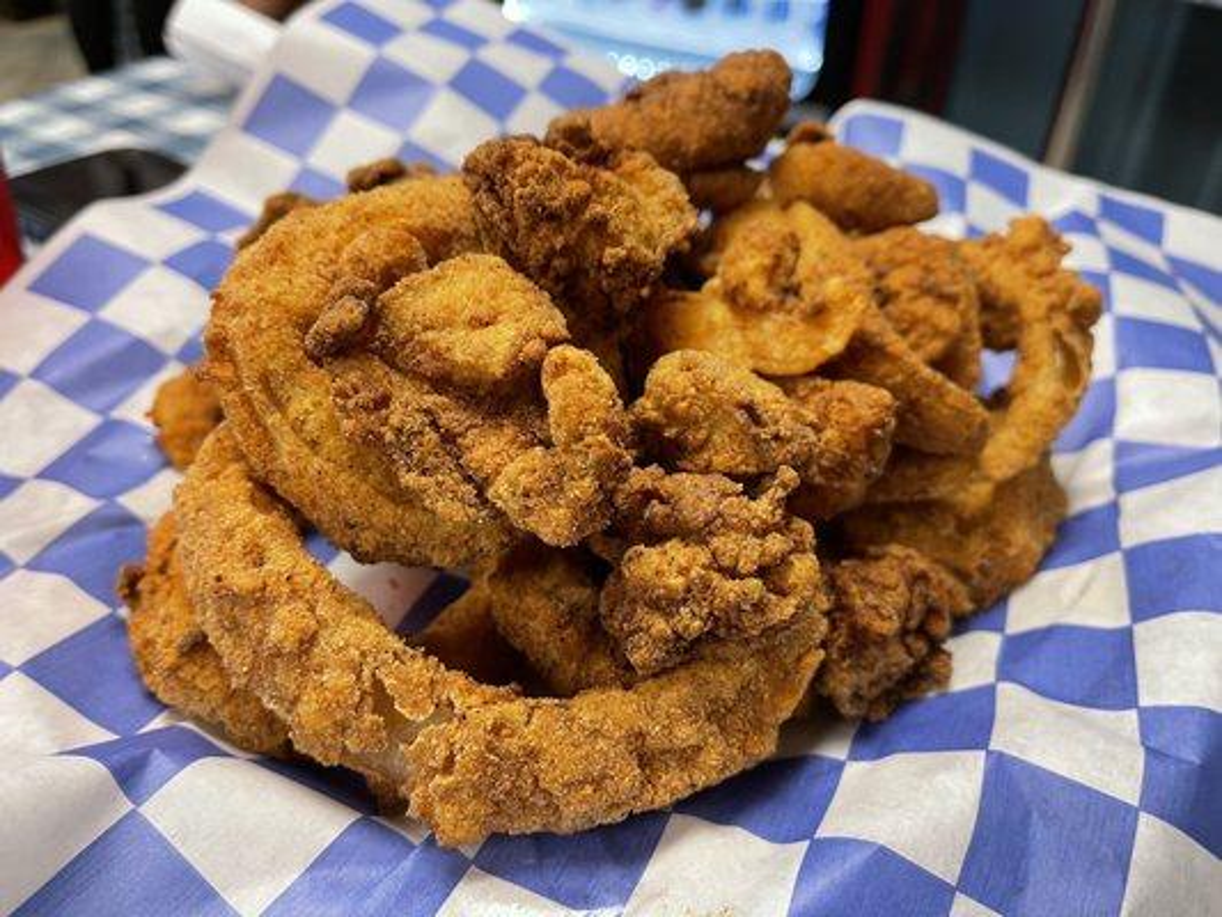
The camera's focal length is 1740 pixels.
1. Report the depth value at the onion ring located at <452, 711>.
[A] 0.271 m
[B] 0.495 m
[A]
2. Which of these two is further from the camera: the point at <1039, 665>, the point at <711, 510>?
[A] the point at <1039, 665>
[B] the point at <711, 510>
[A]
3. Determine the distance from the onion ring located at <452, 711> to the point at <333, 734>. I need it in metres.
0.019 m
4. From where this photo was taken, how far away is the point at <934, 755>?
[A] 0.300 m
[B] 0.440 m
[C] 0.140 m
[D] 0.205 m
[A]
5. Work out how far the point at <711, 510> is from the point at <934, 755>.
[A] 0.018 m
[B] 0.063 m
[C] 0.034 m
[B]
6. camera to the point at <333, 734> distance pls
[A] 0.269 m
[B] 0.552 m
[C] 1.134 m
[A]
